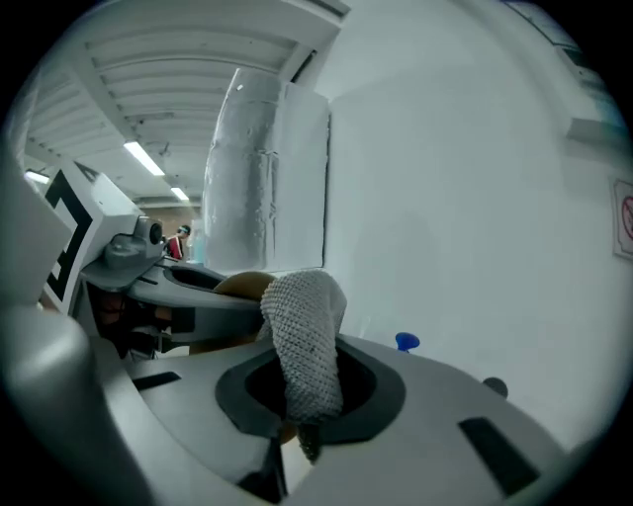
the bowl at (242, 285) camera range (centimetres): 11
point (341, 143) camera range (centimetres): 42
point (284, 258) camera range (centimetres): 43
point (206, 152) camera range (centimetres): 186
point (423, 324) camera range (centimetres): 24
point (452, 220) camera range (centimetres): 20
